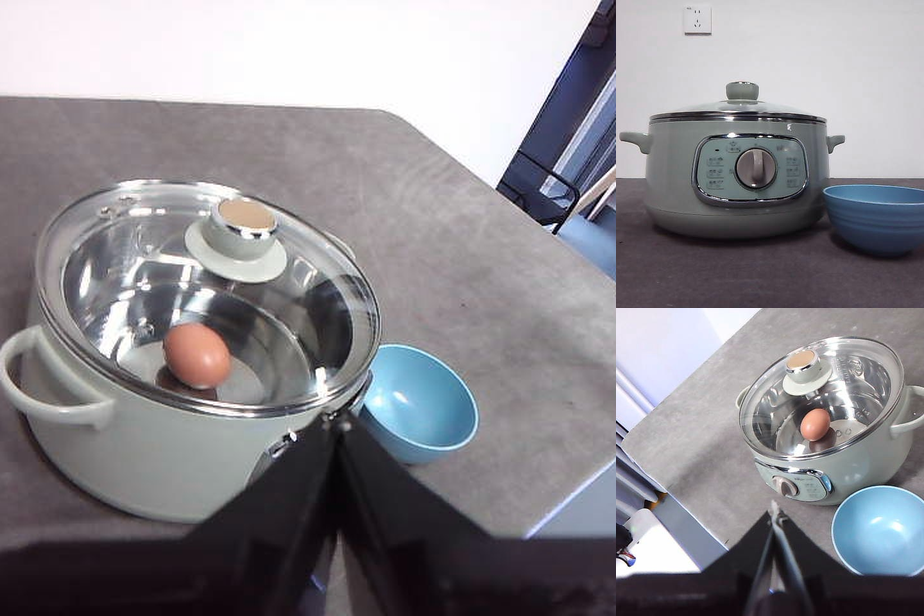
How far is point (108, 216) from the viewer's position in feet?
1.417

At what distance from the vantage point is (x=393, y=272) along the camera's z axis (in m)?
0.757

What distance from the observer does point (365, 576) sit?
9.0 centimetres

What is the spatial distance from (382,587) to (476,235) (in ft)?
2.916

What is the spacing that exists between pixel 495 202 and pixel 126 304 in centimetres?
76.9

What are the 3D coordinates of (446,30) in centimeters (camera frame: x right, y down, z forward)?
(27.4, -55.3, 115.3)

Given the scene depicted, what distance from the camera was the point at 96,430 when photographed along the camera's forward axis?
0.350 metres

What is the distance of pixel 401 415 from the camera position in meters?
0.550

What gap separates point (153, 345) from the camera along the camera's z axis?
0.492m

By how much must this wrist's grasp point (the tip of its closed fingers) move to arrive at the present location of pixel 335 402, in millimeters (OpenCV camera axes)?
(12, 34, 242)

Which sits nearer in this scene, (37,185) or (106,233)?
(106,233)

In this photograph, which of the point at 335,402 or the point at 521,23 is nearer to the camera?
the point at 335,402

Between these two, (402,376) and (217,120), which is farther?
(217,120)

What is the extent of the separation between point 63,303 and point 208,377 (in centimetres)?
12.6

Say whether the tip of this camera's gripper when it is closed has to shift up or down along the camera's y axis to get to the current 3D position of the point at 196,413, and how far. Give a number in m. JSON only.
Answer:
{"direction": "down", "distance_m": 0.032}

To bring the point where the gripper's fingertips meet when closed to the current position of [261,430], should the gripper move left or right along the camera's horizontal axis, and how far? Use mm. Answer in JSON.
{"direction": "left", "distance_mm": 34}

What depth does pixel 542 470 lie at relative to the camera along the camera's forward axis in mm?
572

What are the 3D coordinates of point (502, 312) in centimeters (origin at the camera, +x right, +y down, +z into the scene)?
(25.9, 0.6, 76.7)

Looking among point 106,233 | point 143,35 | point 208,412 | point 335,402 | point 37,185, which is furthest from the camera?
point 143,35

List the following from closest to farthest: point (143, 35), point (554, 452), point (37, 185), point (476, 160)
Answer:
point (554, 452) → point (37, 185) → point (143, 35) → point (476, 160)

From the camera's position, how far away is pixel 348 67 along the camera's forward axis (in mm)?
1084

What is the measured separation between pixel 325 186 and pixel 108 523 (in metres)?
0.596

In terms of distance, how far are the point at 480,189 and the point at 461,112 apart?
1.320 feet

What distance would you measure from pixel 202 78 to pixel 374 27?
34.4 centimetres

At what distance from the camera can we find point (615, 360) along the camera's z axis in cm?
76.5

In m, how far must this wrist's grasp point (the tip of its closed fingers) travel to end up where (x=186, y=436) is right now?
0.225

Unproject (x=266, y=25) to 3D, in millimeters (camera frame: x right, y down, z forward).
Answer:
(-65, -446, 926)
